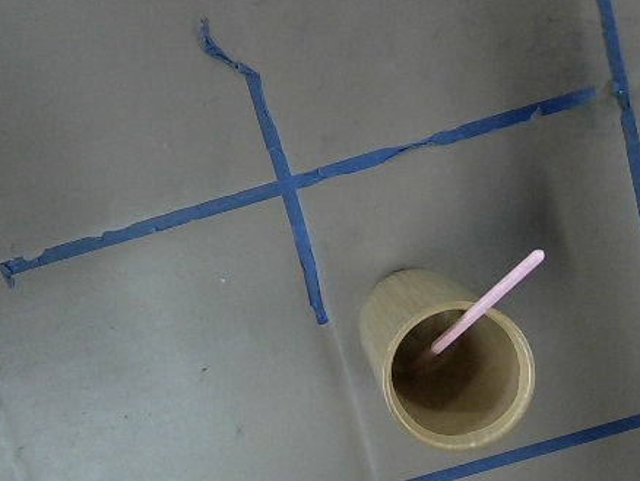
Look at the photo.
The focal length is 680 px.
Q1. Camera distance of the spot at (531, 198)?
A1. ~0.476 m.

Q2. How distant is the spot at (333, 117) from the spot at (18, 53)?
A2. ~0.214 m.

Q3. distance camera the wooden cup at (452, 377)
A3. ~0.448 m.

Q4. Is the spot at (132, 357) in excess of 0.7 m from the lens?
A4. No.

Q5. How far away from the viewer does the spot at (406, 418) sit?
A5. ~0.361 m.

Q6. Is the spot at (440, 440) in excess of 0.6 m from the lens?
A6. No.

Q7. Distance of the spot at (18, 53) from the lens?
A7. ~0.449 m.

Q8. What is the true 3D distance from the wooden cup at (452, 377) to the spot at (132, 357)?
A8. ~0.224 m.

